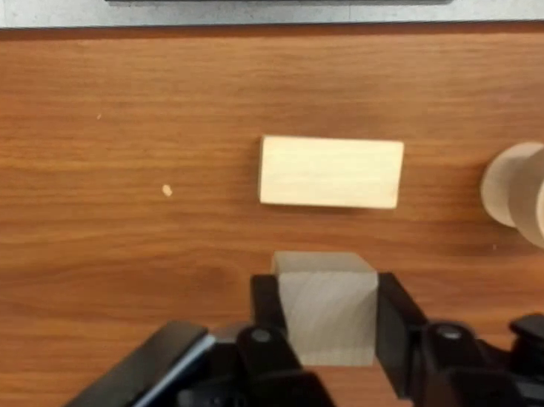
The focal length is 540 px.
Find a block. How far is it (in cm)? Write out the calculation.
Pixel: (338, 173)
Edge pixels: (260, 169), (399, 175)
Size in pixels = √((399 − 260)² + (175 − 169)²) = 139 px
True size ≈ 6.0 cm
Depth = focal length × true size ÷ size in pixels = 540 × 6.0 ÷ 139 = 23.3 cm
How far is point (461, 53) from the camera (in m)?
0.250
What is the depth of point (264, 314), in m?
0.139
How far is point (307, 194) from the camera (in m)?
0.240
